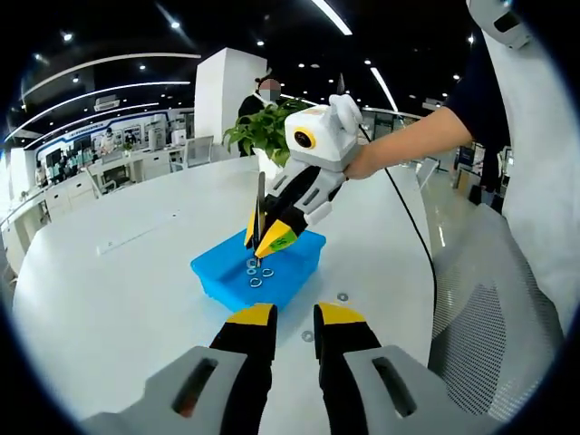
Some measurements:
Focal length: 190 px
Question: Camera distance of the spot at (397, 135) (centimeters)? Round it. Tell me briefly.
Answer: 22 centimeters from the camera.

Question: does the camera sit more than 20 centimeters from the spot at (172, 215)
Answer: yes

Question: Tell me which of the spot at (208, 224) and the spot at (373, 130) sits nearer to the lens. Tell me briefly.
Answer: Going with the spot at (208, 224).

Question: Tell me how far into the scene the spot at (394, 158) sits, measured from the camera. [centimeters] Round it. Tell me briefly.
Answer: The camera is 23 centimeters from the spot at (394, 158).

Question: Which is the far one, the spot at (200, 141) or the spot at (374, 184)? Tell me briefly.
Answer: The spot at (200, 141).

